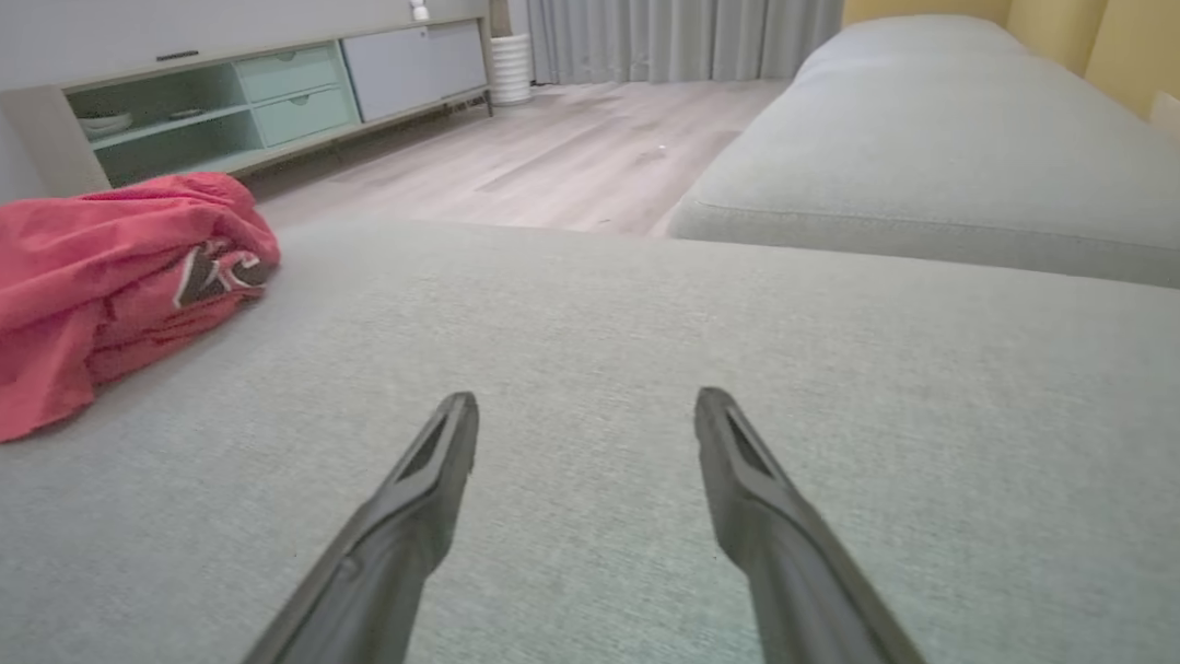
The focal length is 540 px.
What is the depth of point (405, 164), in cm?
231.8
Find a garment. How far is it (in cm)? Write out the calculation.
Pixel: (83, 293)
Endpoints: (33, 199), (137, 370)
Span in the image = sqrt((137 - 33)**2 + (370 - 199)**2) = 200 px
Actual span ~ 11.0 cm
Depth = focal length * actual span / span in the image = 540 * 11.0 / 200 = 29.7 cm
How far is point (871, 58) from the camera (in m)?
1.128
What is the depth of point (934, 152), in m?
0.564
